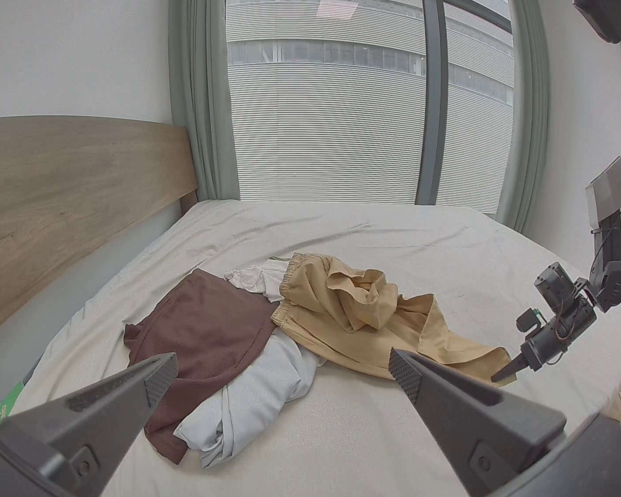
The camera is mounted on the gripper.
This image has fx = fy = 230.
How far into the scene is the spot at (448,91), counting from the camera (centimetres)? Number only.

126.3

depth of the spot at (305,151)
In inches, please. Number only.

55.2

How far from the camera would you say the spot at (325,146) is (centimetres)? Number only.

141.0

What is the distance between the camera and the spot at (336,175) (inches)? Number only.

58.8

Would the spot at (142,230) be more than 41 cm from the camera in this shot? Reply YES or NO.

YES

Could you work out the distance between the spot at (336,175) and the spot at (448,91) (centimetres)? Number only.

100.1

